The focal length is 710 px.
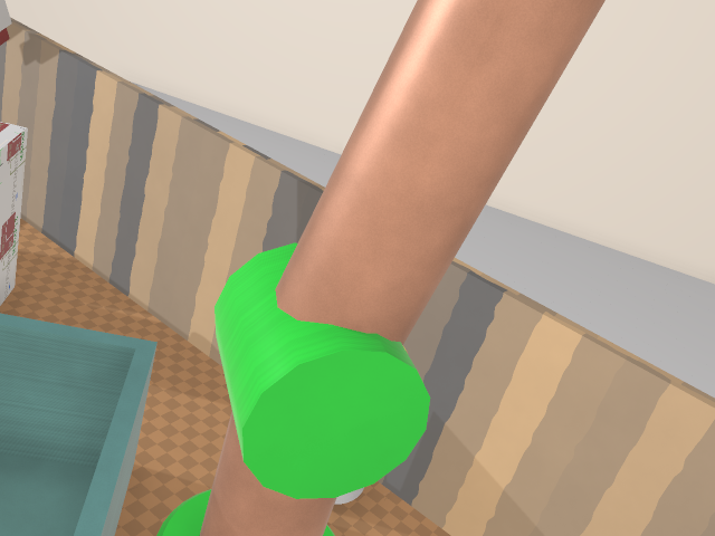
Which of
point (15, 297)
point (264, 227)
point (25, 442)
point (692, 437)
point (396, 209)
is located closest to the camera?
point (396, 209)

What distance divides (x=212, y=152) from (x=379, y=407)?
2.016 ft

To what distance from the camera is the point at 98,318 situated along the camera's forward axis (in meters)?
0.730

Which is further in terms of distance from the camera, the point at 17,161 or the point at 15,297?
the point at 15,297

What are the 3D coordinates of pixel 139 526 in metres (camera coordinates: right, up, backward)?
(-0.160, -0.189, -0.521)

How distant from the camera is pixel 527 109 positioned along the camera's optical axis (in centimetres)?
33.1

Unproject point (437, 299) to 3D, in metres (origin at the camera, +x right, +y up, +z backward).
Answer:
(0.086, -0.034, -0.771)

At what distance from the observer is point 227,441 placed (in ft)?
1.397

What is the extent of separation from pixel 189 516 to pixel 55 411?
129 mm

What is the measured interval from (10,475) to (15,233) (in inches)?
10.40

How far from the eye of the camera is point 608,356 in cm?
67.8

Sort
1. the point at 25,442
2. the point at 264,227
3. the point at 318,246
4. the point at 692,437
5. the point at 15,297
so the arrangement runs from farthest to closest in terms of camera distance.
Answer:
1. the point at 264,227
2. the point at 15,297
3. the point at 692,437
4. the point at 25,442
5. the point at 318,246

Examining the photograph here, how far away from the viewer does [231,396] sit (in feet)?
1.279

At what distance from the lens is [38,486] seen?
1.719ft

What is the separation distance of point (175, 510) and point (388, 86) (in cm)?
33.5

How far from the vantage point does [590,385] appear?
0.695 meters

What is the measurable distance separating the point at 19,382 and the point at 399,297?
0.312 metres

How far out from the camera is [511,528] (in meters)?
0.782

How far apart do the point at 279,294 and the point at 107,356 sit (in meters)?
0.189

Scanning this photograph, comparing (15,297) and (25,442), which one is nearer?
(25,442)

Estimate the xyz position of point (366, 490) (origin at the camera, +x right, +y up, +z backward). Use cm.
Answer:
(0.8, -19.4, -62.1)

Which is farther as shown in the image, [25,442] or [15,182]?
[15,182]

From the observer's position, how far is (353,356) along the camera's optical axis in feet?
1.146
